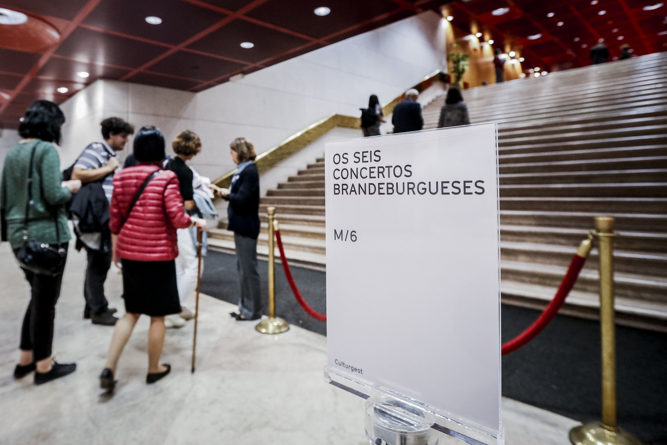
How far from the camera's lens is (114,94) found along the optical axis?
7.16 meters

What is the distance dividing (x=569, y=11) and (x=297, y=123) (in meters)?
10.8

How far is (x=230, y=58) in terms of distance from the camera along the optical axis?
6136mm

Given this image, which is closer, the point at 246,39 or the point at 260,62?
the point at 246,39

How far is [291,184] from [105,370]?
7020mm

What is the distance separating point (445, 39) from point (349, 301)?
674 inches

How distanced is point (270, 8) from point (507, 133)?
4912 mm

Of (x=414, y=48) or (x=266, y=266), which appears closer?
(x=266, y=266)

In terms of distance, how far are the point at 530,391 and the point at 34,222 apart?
3.07m

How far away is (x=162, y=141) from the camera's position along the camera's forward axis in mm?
2278

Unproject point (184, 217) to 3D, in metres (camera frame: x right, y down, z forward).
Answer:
(-0.86, -0.03, 2.19)

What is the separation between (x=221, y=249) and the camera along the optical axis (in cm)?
725

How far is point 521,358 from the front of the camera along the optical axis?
2586 millimetres

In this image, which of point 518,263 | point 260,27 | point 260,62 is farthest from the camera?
point 260,62

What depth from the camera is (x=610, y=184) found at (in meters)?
4.55

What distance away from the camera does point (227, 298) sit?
4262mm

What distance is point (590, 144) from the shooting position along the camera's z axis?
5.58 metres

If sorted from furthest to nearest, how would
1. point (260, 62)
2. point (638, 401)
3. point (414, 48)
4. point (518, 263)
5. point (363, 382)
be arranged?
point (414, 48) → point (260, 62) → point (518, 263) → point (638, 401) → point (363, 382)

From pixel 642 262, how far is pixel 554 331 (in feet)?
4.66

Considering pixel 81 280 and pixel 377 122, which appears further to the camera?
pixel 377 122

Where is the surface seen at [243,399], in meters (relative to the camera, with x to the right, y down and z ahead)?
(-0.52, 1.03, 2.18)

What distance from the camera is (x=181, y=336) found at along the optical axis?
124 inches

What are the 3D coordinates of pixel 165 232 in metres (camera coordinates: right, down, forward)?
(-0.98, 0.06, 2.22)
